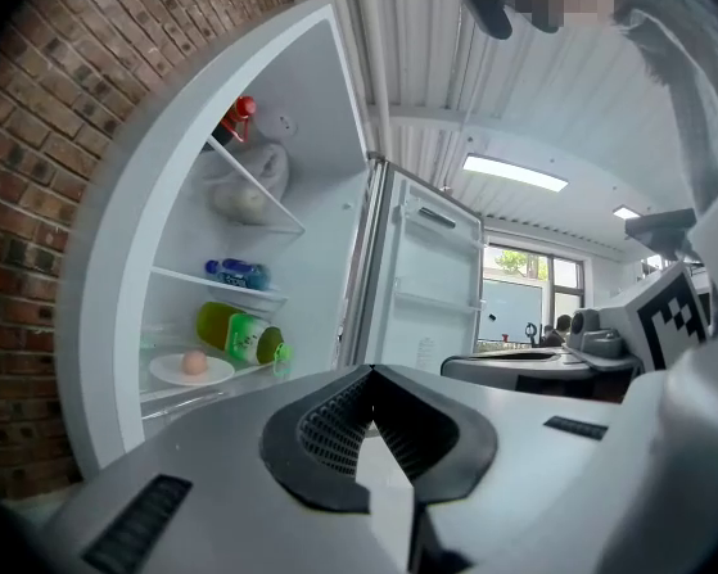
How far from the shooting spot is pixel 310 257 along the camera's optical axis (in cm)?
52.1

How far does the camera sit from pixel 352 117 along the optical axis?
0.347m

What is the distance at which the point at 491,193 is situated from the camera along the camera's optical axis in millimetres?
2274

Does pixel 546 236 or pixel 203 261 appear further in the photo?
pixel 546 236

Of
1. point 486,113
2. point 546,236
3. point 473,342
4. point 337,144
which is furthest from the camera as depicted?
point 546,236

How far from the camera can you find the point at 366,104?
1.262 m

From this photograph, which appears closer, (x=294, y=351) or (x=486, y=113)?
(x=294, y=351)

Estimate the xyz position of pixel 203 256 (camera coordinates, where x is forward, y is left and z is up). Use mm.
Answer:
(495, 466, 84)

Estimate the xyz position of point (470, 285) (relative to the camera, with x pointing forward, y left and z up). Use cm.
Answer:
(63.1, -39.9, 0.0)

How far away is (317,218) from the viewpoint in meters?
0.530

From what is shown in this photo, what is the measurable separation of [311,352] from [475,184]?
290.8 centimetres

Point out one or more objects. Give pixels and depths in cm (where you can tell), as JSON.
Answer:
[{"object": "green bottle", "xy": [238, 334], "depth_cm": 41.2}, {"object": "plate", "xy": [171, 370]}]

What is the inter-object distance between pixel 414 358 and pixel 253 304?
0.484m

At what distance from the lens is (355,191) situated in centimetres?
52.0

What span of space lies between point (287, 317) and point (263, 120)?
1.681 feet

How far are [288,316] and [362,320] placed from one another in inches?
7.98

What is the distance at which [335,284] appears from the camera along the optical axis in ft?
1.637

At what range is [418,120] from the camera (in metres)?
1.331
